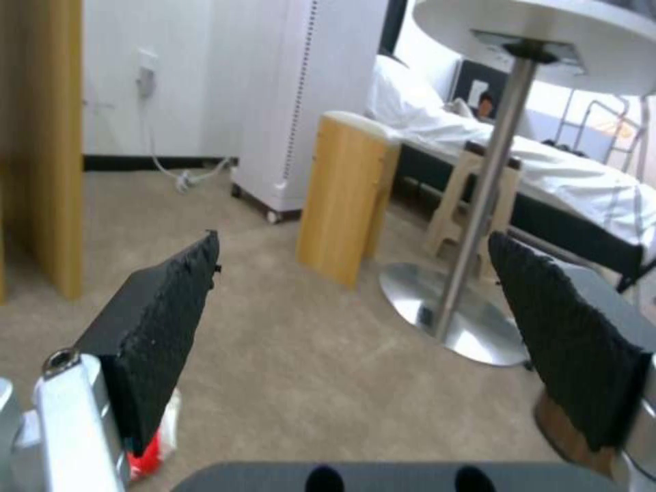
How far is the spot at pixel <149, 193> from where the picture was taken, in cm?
130.1

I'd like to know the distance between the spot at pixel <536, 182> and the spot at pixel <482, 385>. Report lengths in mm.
1327

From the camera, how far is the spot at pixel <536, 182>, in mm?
1881

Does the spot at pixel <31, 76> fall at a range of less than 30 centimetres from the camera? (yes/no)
No.

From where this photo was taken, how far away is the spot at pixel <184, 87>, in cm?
155.0

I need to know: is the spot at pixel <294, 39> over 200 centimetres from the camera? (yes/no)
No.

